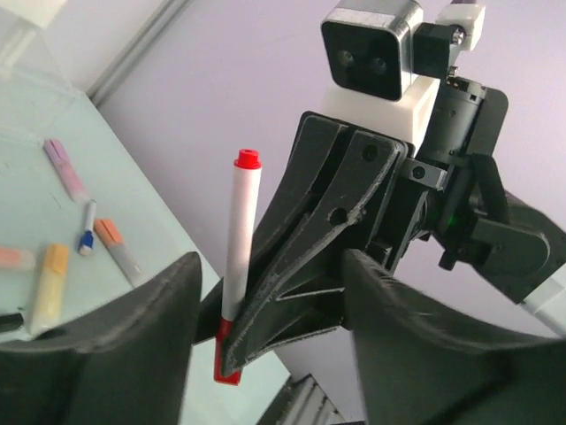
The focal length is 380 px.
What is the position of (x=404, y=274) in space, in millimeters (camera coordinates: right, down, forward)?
(207, 105, 650)

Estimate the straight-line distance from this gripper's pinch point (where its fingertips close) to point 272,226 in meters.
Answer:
0.03

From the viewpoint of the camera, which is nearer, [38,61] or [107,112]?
[38,61]

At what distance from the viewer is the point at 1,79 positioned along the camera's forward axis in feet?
1.20

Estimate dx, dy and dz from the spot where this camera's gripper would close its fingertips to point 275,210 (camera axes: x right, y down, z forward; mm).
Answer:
(1, -19, 31)

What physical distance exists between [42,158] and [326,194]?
51.0cm

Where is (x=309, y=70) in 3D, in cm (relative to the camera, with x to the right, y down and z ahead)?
(4.7, -26.0, 69.8)

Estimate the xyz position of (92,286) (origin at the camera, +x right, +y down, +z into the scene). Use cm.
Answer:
(-22.6, 8.7, 44.3)

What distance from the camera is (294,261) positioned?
0.528 feet

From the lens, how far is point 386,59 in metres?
0.17

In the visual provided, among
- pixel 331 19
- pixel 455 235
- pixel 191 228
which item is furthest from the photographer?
pixel 191 228

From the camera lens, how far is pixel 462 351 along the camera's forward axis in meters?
0.05

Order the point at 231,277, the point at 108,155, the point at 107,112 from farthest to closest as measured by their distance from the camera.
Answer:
the point at 107,112 → the point at 108,155 → the point at 231,277

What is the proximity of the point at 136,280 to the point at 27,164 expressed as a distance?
8.40 inches

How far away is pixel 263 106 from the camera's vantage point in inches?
28.48

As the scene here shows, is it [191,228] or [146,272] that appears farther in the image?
[191,228]

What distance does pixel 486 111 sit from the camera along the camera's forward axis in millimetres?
240

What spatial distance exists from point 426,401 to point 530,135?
63.7 cm

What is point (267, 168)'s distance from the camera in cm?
72.3

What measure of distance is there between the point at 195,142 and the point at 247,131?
0.375 feet

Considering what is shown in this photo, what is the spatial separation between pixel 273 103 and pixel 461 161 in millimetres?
520

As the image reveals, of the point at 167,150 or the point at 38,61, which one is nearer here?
the point at 38,61

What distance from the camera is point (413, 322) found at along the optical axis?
0.08 m

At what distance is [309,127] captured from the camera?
0.624 feet

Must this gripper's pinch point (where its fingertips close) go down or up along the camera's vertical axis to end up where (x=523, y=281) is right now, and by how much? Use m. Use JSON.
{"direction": "down", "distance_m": 0.028}

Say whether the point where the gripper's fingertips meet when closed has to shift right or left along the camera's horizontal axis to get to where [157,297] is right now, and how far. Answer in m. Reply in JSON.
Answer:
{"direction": "left", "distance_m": 0.027}

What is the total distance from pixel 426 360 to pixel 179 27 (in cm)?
84.5
